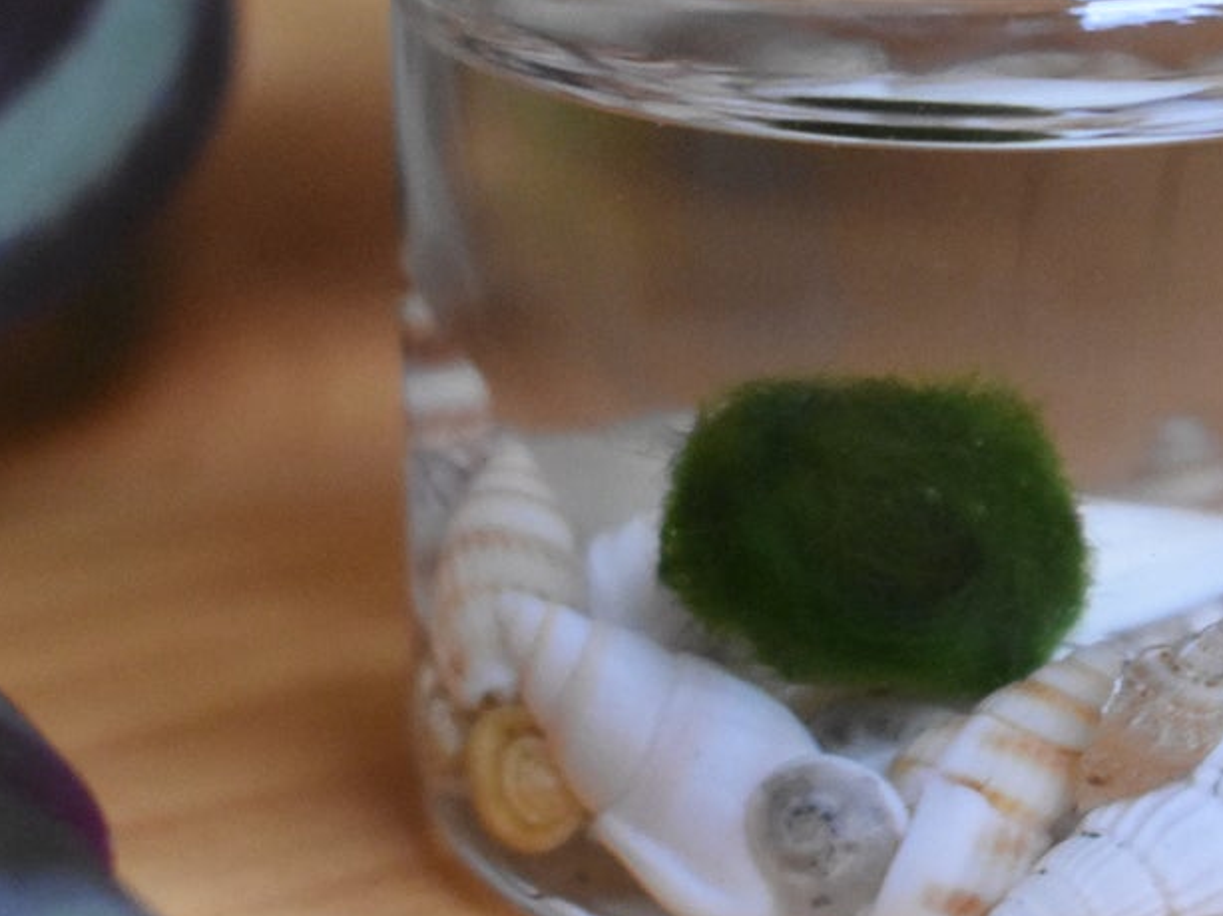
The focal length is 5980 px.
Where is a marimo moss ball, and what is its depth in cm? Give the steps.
Position in the image: (879, 530)
Endpoints: (668, 496), (1086, 566)
Size in the image = √((1086 - 668)² + (566 - 496)²) = 424 px
Real size ≈ 1.6 cm
Depth = focal length × real size / size in the image = 5980 × 1.6 / 424 = 22.6 cm
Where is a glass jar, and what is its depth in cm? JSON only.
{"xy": [1020, 224], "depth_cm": 22.6}
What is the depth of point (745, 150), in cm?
22.8
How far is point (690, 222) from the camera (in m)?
0.231
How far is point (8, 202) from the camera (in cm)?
23.7
